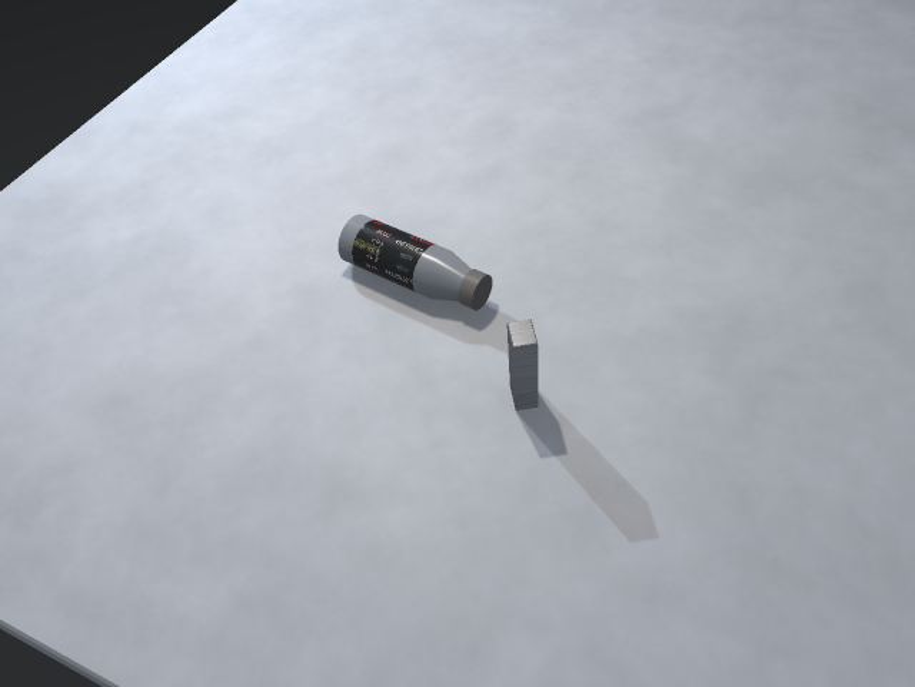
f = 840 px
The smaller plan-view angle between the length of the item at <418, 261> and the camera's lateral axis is 34 deg.
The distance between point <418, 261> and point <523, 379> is 5.6 in.
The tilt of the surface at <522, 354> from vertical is 1 deg.
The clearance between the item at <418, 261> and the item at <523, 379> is 2.8 in.
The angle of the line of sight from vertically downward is 41 deg.
